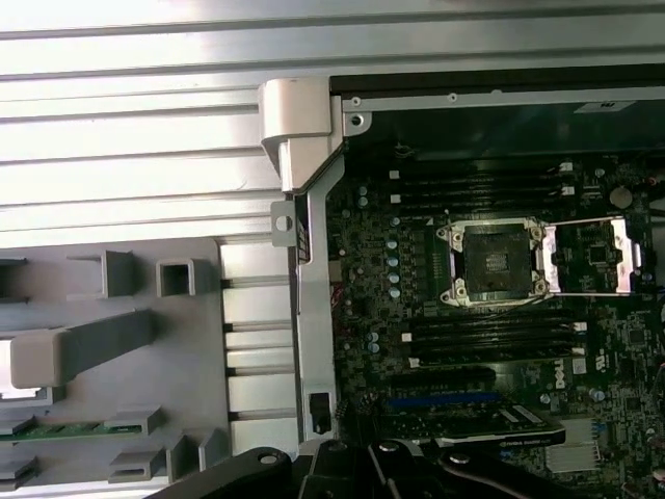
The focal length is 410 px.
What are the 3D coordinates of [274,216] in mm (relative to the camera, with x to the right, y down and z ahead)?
(-30, -21, 220)

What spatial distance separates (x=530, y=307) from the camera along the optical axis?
35.6cm

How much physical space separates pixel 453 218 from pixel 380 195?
0.066 meters

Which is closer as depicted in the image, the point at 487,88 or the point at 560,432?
the point at 487,88

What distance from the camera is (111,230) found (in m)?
0.372

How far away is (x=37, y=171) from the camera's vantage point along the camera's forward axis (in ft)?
1.220

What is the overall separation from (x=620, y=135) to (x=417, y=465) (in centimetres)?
31.2

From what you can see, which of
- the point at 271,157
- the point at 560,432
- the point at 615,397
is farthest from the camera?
the point at 615,397

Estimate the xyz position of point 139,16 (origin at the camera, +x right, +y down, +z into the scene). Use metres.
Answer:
(-0.177, -0.221, 0.376)

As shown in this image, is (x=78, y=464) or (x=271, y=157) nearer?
(x=271, y=157)

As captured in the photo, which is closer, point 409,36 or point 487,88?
point 487,88

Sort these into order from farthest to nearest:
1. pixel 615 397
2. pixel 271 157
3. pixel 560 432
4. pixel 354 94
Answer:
pixel 615 397, pixel 560 432, pixel 271 157, pixel 354 94

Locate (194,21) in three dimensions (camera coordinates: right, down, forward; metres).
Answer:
(-0.126, -0.216, 0.377)

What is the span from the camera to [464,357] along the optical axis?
1.155 feet

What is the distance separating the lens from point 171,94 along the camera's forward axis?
1.230 ft

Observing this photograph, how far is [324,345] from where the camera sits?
0.203 meters

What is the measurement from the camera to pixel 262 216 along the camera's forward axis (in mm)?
374

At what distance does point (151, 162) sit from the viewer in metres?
0.374

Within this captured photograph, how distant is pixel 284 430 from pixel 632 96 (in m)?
0.348

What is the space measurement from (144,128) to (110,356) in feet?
0.673

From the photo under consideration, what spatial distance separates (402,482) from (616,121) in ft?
0.895

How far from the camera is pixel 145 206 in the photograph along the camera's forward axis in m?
0.373

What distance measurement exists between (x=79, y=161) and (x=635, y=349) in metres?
0.526
